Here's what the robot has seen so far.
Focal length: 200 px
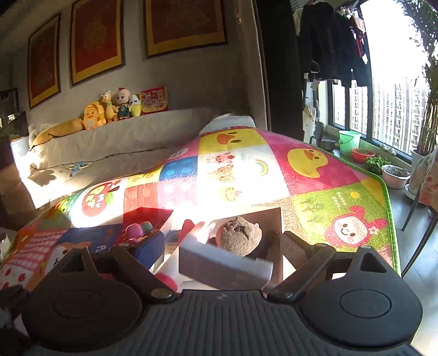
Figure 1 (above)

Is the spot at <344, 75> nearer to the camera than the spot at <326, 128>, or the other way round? the spot at <344, 75>
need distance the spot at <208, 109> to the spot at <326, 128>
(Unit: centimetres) 268 centimeters
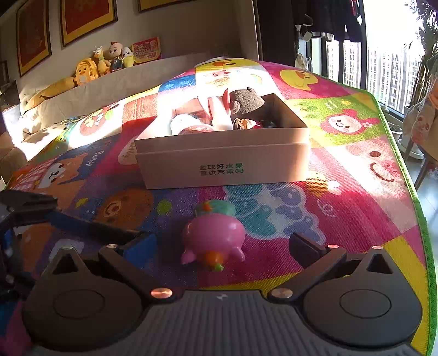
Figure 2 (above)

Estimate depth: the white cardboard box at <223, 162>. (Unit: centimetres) 22 centimeters
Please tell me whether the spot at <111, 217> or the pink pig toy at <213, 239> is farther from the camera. the spot at <111, 217>
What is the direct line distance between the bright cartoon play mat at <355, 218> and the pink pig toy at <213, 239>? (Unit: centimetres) 15 centimeters
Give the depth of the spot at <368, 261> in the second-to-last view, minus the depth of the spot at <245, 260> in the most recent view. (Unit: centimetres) -9 centimeters
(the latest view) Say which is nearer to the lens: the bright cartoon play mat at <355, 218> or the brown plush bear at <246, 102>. the bright cartoon play mat
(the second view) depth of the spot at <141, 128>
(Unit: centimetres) 45 centimeters
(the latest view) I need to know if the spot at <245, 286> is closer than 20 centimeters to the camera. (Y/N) Y
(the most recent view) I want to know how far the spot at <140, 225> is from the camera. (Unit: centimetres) 20 centimeters
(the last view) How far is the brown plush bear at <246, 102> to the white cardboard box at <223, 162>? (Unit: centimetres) 14 centimeters
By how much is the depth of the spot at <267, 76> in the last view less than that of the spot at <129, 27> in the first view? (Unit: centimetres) 81 centimeters
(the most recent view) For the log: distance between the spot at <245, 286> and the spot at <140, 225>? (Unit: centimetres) 13 centimeters
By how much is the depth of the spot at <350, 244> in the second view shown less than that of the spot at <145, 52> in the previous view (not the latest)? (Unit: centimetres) 125 centimeters
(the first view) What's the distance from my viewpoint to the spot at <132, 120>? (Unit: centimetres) 146 centimeters
